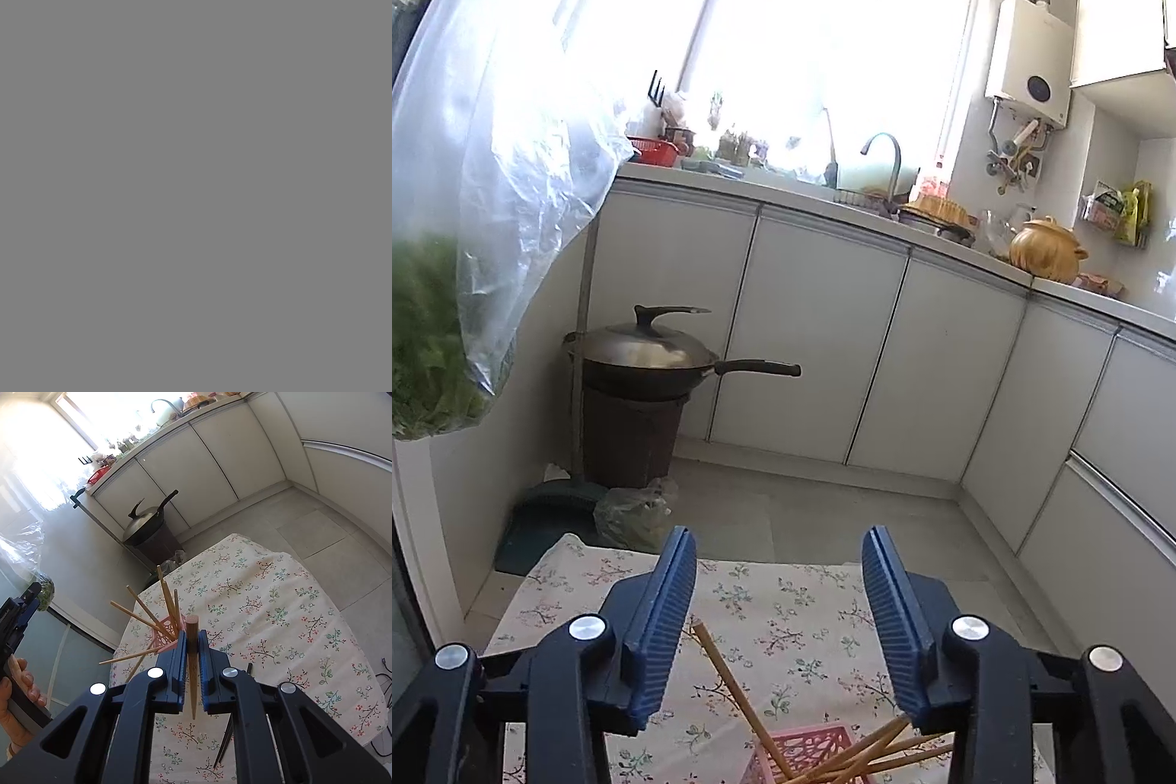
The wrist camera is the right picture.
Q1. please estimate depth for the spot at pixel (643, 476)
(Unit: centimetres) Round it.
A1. ~102 centimetres

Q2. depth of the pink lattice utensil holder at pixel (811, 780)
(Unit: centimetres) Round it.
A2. ~25 centimetres

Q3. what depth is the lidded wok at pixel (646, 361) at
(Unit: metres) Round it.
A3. ~0.88 metres

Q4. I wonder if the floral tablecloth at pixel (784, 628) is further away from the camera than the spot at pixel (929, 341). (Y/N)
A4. N

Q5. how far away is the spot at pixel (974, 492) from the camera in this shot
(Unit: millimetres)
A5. ~1342 millimetres

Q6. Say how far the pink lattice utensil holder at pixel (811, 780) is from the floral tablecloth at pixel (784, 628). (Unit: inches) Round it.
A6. ~10 inches

